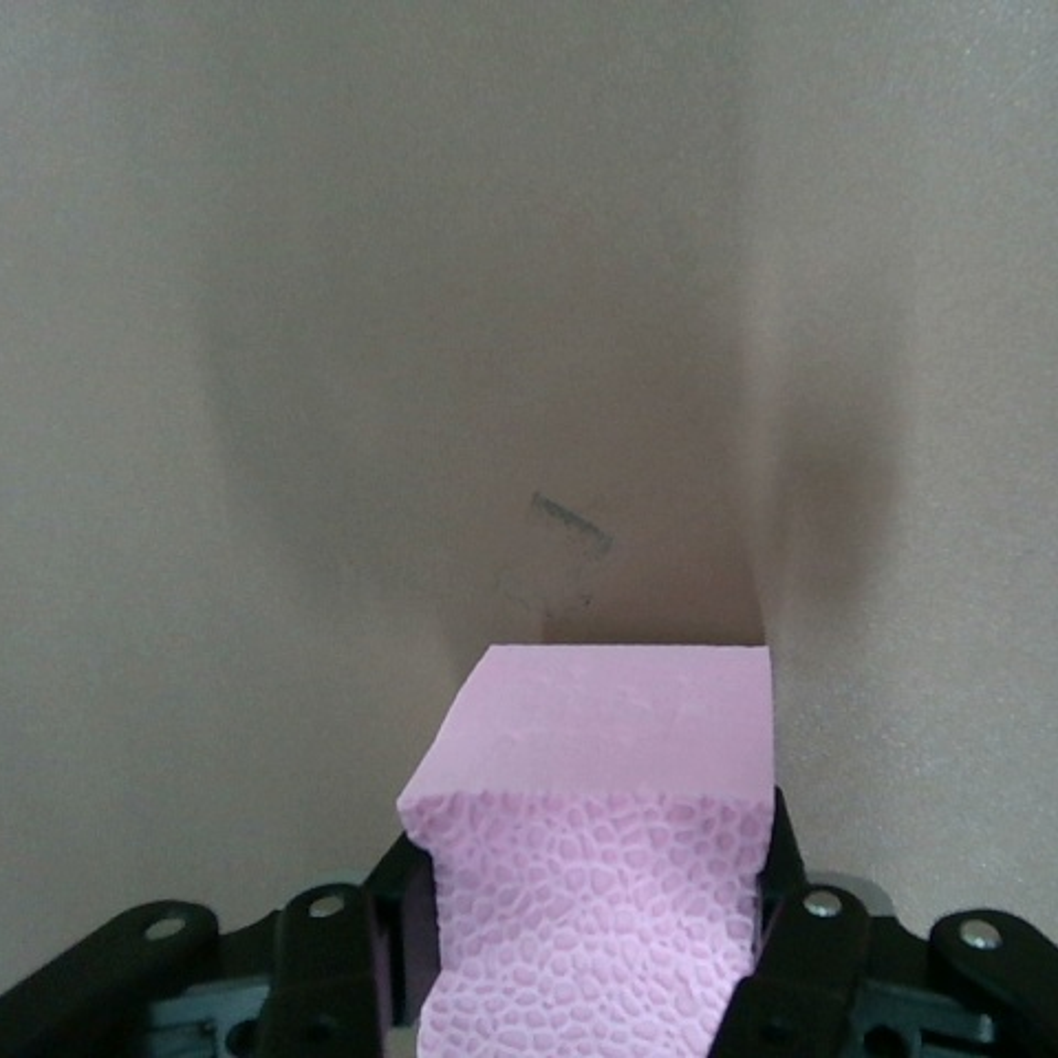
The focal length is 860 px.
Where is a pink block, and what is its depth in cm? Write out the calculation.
Pixel: (591, 794)
Opposite edges: (430, 851), (763, 851)
Span in the image = 763 - 430 = 333 px
True span ~ 5.1 cm
Depth = focal length * true span / span in the image = 860 * 5.1 / 333 = 13.2 cm
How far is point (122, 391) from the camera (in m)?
0.193
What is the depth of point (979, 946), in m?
0.105
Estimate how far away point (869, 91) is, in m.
0.157
